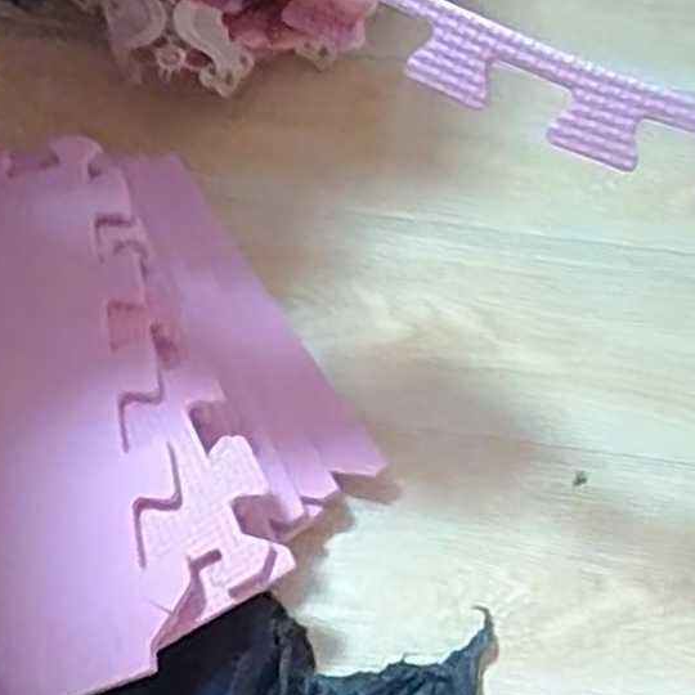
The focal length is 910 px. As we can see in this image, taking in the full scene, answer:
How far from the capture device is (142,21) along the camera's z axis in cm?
58.7

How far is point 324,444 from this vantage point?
52.3 cm

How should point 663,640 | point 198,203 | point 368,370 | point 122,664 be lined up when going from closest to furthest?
1. point 122,664
2. point 663,640
3. point 368,370
4. point 198,203

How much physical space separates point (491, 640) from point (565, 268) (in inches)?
9.43

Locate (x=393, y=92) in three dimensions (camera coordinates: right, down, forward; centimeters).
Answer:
(3.5, -19.6, 68.6)

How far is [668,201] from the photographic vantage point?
0.609m

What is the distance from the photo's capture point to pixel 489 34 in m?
0.312

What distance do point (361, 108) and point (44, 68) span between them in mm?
239

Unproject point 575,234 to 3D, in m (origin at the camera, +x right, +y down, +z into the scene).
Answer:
(0.156, -0.077, 0.609)

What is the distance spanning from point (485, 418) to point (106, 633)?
23.9cm

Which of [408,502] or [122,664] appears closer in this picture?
[122,664]

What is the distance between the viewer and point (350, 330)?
589mm

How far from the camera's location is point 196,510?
0.456 metres

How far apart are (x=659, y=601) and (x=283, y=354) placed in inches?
10.01

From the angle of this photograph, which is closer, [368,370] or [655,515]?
[655,515]

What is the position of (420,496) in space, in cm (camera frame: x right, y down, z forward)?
(4.3, 8.5, 53.7)

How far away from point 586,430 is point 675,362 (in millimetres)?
77

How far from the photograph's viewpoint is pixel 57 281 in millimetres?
524

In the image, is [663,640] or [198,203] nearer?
[663,640]

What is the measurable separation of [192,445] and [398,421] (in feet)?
0.447

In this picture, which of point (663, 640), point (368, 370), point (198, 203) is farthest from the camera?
point (198, 203)

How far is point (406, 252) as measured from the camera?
61.3 centimetres

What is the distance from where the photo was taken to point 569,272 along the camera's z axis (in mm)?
595
